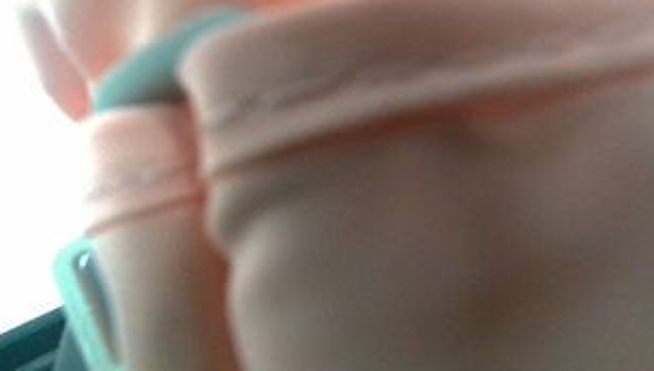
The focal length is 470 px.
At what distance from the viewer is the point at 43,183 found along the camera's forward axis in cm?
12.1

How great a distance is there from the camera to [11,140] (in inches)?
4.87

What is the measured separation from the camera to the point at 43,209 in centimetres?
11.9

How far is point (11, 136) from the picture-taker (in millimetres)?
124
